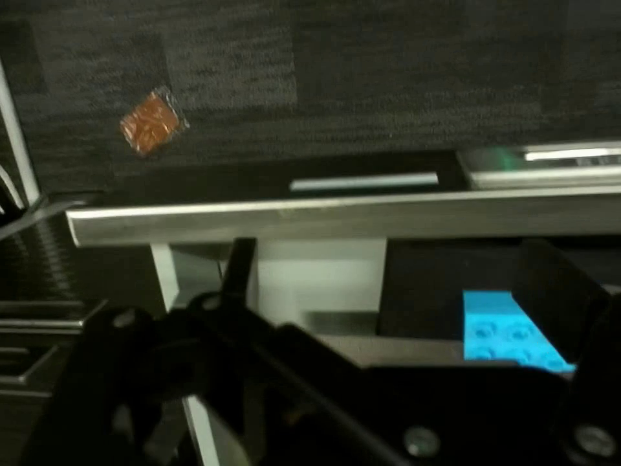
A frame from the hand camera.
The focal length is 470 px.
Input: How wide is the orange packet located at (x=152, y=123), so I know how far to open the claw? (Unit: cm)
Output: 11.3
